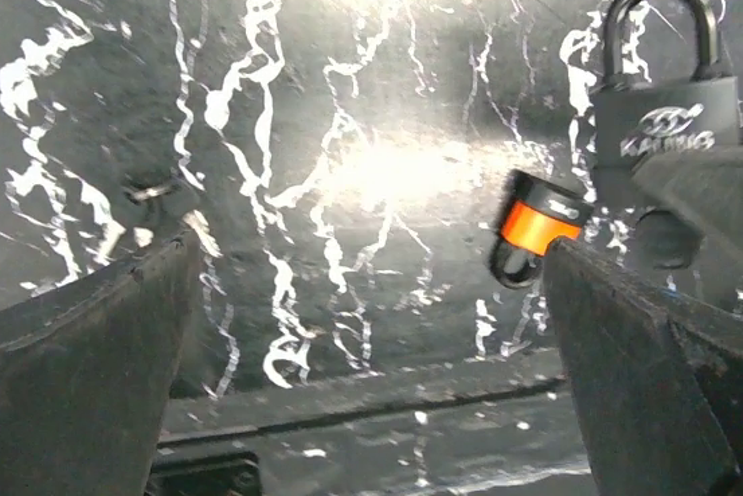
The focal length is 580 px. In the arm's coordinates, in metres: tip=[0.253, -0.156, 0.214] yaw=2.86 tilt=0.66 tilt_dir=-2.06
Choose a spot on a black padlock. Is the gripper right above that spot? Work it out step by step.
Black padlock: at (679, 116)
Spot straight below the gripper: (318, 132)
Gap right in the image ~ 0.126 m
Gap up in the image ~ 0.026 m
Image right, in the arm's axes = (cos(yaw), sin(yaw)) = (cos(2.86), sin(2.86)) = (-0.961, 0.278)
Image up, in the arm's axes = (-sin(yaw), cos(yaw)) = (-0.278, -0.961)
Move = gap right * image right + gap up * image up = 0.126 * (-0.961, 0.278) + 0.026 * (-0.278, -0.961) = (-0.128, 0.010) m
Target = tip + move = (0.253, -0.156) + (-0.128, 0.010) = (0.125, -0.146) m
Distance to move = sqrt((-0.128)**2 + 0.010**2) = 0.128 m
Lined up (within 0.02 m)? 0.128 >= 0.02, so no
